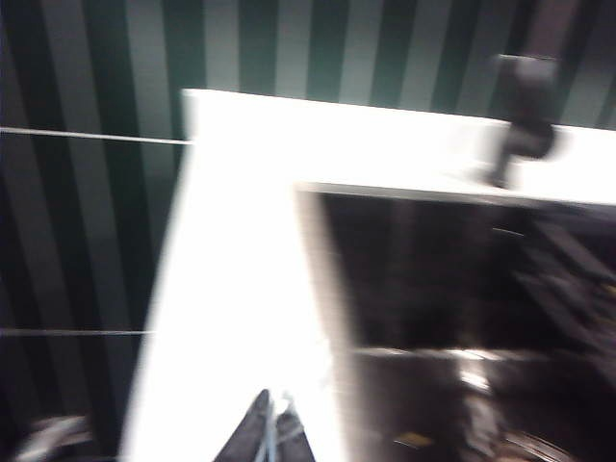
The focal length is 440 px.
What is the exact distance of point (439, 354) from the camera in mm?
541

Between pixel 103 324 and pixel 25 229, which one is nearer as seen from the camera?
pixel 25 229

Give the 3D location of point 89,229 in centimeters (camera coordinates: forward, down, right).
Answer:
(55.7, -0.3, -28.7)

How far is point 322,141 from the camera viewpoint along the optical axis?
53.1 cm

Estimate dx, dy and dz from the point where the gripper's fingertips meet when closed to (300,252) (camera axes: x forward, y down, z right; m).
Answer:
(0.231, -0.022, -0.002)

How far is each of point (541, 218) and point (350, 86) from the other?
0.26 meters

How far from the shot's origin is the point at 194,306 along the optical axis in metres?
0.26

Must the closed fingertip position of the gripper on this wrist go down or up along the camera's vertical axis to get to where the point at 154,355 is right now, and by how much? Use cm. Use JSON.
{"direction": "down", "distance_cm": 2.5}

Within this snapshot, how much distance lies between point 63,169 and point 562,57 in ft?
2.02

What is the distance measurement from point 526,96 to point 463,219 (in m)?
0.13

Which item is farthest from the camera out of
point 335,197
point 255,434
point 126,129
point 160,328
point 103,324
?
point 103,324

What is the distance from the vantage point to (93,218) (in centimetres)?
55.1

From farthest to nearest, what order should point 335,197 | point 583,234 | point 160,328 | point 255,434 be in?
1. point 583,234
2. point 335,197
3. point 160,328
4. point 255,434

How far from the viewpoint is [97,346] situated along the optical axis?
0.65 meters

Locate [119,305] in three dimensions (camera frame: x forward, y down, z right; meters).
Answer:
(0.621, 0.104, -0.278)

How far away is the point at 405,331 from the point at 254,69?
35.1 centimetres

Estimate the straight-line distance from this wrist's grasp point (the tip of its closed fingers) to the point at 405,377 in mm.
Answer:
444

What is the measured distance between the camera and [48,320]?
61.7 cm

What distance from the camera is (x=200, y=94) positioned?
0.49m

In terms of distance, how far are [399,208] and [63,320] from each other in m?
0.50

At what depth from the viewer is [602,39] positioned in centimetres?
53.4

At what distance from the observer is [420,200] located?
44.1 cm

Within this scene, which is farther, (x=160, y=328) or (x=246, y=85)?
(x=246, y=85)

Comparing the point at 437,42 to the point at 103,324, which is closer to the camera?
the point at 437,42

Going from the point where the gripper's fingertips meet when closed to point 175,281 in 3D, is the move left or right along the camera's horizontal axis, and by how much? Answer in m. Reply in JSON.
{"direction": "left", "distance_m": 0.080}

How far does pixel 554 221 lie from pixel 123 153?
1.574ft

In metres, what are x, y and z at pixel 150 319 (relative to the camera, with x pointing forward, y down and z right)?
(0.641, 0.127, -0.242)
